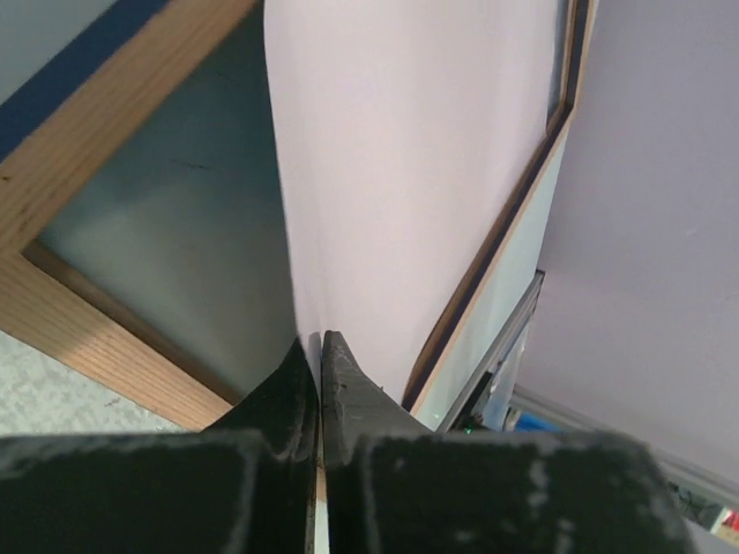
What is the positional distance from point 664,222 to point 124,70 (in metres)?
0.710

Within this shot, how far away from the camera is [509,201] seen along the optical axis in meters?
0.464

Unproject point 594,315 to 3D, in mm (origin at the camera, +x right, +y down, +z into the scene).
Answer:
(350, 61, 808)

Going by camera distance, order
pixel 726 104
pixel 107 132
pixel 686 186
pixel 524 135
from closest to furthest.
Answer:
pixel 107 132, pixel 524 135, pixel 726 104, pixel 686 186

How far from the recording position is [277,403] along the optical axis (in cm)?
8.4

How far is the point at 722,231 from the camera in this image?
0.637 meters

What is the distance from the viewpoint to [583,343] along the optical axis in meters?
0.851

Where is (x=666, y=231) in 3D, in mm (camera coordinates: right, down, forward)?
(383, -59, 672)

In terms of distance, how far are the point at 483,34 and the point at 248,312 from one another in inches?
8.56

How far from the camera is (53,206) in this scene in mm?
98

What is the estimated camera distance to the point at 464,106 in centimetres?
30.5

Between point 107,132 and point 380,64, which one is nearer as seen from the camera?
point 107,132

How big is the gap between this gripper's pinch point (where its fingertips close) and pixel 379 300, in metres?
0.146

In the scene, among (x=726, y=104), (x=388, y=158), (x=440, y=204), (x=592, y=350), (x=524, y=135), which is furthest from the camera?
(x=592, y=350)

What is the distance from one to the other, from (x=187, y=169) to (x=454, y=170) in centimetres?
21.4

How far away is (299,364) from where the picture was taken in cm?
10.5

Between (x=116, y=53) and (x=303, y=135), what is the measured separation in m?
0.091

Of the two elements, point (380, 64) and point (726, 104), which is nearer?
point (380, 64)

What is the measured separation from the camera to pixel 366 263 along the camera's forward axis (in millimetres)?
264

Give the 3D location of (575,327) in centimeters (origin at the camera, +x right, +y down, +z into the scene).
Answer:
(33.5, 8.2, 83.9)

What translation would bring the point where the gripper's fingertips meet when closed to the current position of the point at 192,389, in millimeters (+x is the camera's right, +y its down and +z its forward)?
(-42, 17, 4)

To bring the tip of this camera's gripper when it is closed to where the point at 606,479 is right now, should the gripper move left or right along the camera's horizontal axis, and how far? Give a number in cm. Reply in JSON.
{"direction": "right", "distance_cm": 2.9}

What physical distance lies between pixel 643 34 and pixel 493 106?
330 millimetres

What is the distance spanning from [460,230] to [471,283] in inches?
2.67

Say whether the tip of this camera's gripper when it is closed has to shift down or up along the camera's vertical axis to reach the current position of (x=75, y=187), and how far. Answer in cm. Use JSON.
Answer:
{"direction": "up", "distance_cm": 3.7}

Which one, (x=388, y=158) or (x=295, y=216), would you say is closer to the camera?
(x=295, y=216)

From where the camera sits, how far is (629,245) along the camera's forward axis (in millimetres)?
709
